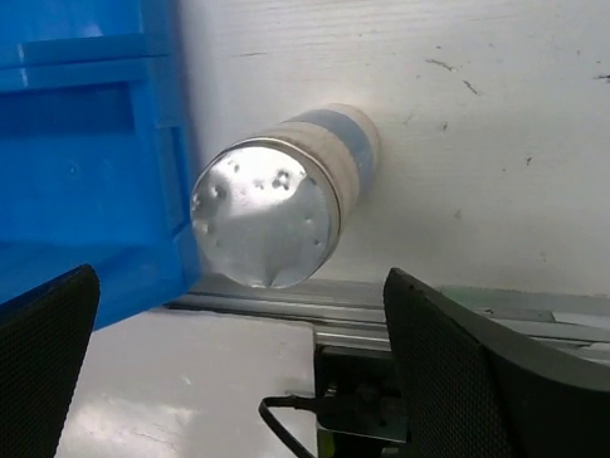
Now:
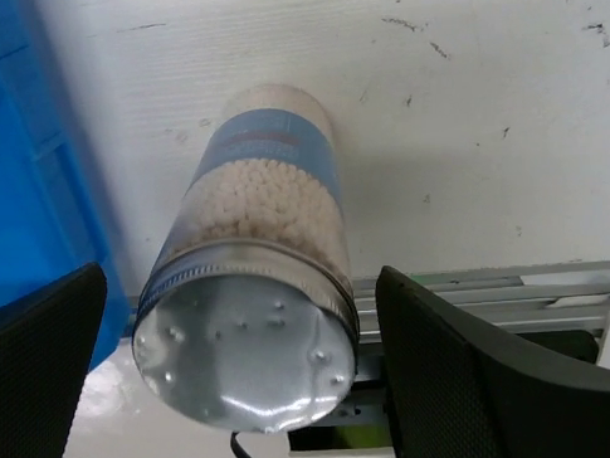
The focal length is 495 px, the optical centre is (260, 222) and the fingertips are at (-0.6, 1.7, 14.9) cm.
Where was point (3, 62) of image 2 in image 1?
[152, 59]
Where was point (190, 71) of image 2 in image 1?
[277, 89]
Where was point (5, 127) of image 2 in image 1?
[143, 103]
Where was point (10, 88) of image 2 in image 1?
[153, 76]
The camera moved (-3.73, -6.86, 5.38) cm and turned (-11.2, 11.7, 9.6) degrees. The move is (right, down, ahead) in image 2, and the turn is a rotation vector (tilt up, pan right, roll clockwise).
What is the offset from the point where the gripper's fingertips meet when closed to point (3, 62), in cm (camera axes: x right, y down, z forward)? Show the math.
Same point in image 1: (152, 59)
Lens distortion: small
Corrected for the turn = (152, 59) rotated by (11.2, -11.7, -9.6) degrees = (-16, -42)
Parallax in y = -42 - 62 = -104 px
Pixels from centre = -42 - 222 = -264 px
Depth = (focal length * move down - pixels from centre * move ahead) / parallax = (495 * (-6.86) - (-264) * 5.38) / (-104) = (-3395.7 - (-1420.32)) / (-104) = -1975.38 / (-104) = 19.0 cm
Right of the camera = (x - centre x) * depth / focal length = (3 - 260) * 19.0 / 495 = -9.9 cm
Down from the camera = (y - centre y) * depth / focal length = (62 - 222) * 19.0 / 495 = -6.1 cm
Offset = (right, down, depth) - fingertips = (-9.9, -6.1, 19.0) - (-0.6, 1.7, 14.9) = (-9.3, -7.8, 4.1) cm
Would closing now pinch that exact spot? no
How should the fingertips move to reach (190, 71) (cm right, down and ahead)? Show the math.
Same point in image 1: (277, 89)
Lens distortion: small
Corrected for the turn = (277, 89) rotated by (11.2, -11.7, -9.6) degrees = (139, -18)
Parallax in y = -18 - 71 = -89 px
Pixels from centre = -18 - 222 = -240 px
Depth = (focal length * move down - pixels from centre * move ahead) / parallax = (495 * (-6.86) - (-240) * 5.38) / (-89) = (-3395.7 - (-1291.2)) / (-89) = -2104.5 / (-89) = 23.6 cm
Right of the camera = (x - centre x) * depth / focal length = (190 - 260) * 23.6 / 495 = -3.3 cm
Down from the camera = (y - centre y) * depth / focal length = (71 - 222) * 23.6 / 495 = -7.2 cm
Offset = (right, down, depth) - fingertips = (-3.3, -7.2, 23.6) - (-0.6, 1.7, 14.9) = (-2.7, -8.9, 8.7) cm
Would closing now pinch that exact spot? no
